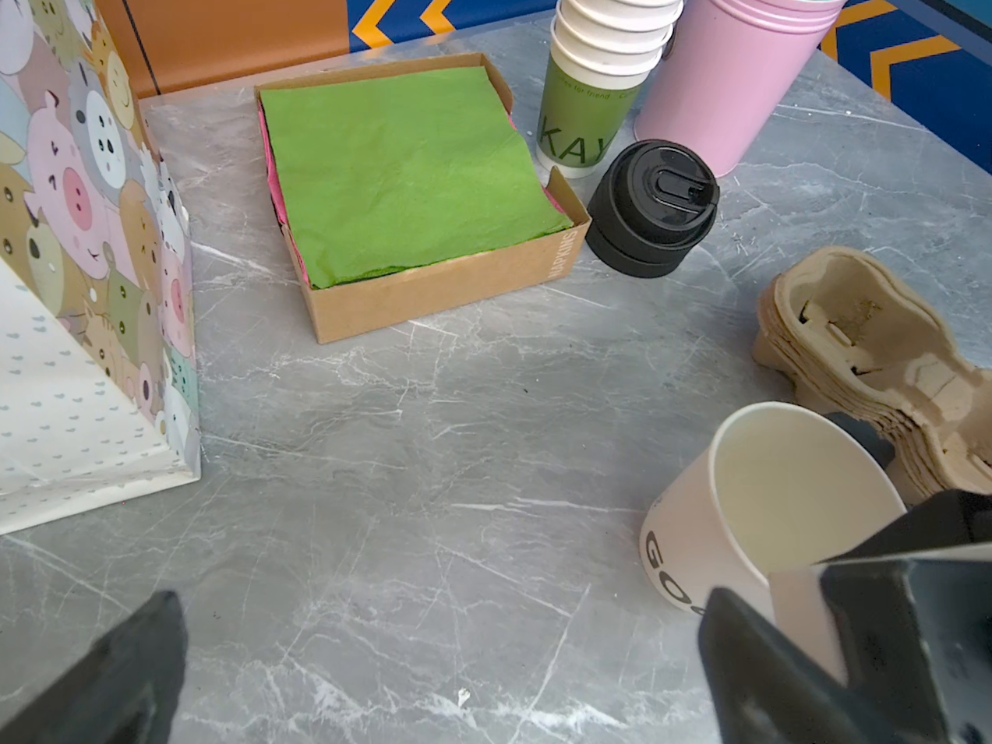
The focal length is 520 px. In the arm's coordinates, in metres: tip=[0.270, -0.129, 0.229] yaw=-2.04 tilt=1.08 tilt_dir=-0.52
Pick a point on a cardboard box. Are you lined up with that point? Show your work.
Cardboard box: at (357, 308)
Spot straight below the gripper: (406, 680)
Error right in the image ≈ -0.042 m
Error up in the image ≈ 0.194 m
Image right, in the arm's axes = (cos(yaw), sin(yaw)) = (cos(-2.04), sin(-2.04)) = (-0.452, -0.892)
Image up, in the arm's axes = (-sin(yaw), cos(yaw)) = (0.892, -0.452)
Move = error right * image right + error up * image up = -0.042 * (-0.452, -0.892) + 0.194 * (0.892, -0.452) = (0.192, -0.050) m
Goal = tip + move = (0.270, -0.129) + (0.192, -0.050) = (0.462, -0.179) m
Distance to move = sqrt(0.192^2 + (-0.050)^2) = 0.198 m
Lined up (within 0.02 m)? 0.198 >= 0.02, so no
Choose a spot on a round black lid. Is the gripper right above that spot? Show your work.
Round black lid: at (663, 185)
Spot straight below the gripper: (406, 680)
Error right in the image ≈ 0.179 m
Error up in the image ≈ 0.294 m
Image right, in the arm's axes = (cos(yaw), sin(yaw)) = (cos(-2.04), sin(-2.04)) = (-0.452, -0.892)
Image up, in the arm's axes = (-sin(yaw), cos(yaw)) = (0.892, -0.452)
Move = error right * image right + error up * image up = 0.179 * (-0.452, -0.892) + 0.294 * (0.892, -0.452) = (0.181, -0.293) m
Goal = tip + move = (0.270, -0.129) + (0.181, -0.293) = (0.451, -0.422) m
Distance to move = sqrt(0.181^2 + (-0.293)^2) = 0.344 m
Lined up (within 0.02 m)? 0.344 >= 0.02, so no
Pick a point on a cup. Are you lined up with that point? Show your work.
Cup: at (830, 499)
Spot straight below the gripper: (406, 680)
Error right in the image ≈ 0.204 m
Error up in the image ≈ 0.068 m
Image right, in the arm's axes = (cos(yaw), sin(yaw)) = (cos(-2.04), sin(-2.04)) = (-0.452, -0.892)
Image up, in the arm's axes = (-sin(yaw), cos(yaw)) = (0.892, -0.452)
Move = error right * image right + error up * image up = 0.204 * (-0.452, -0.892) + 0.068 * (0.892, -0.452) = (-0.032, -0.213) m
Goal = tip + move = (0.270, -0.129) + (-0.032, -0.213) = (0.238, -0.342) m
Distance to move = sqrt((-0.032)^2 + (-0.213)^2) = 0.215 m
Lined up (within 0.02 m)? 0.215 >= 0.02, so no
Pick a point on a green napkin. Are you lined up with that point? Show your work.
Green napkin: at (404, 159)
Spot straight below the gripper: (406, 680)
Error right in the image ≈ -0.017 m
Error up in the image ≈ 0.315 m
Image right, in the arm's axes = (cos(yaw), sin(yaw)) = (cos(-2.04), sin(-2.04)) = (-0.452, -0.892)
Image up, in the arm's axes = (-sin(yaw), cos(yaw)) = (0.892, -0.452)
Move = error right * image right + error up * image up = -0.017 * (-0.452, -0.892) + 0.315 * (0.892, -0.452) = (0.289, -0.127) m
Goal = tip + move = (0.270, -0.129) + (0.289, -0.127) = (0.559, -0.256) m
Distance to move = sqrt(0.289^2 + (-0.127)^2) = 0.316 m
Lined up (within 0.02 m)? 0.316 >= 0.02, so no
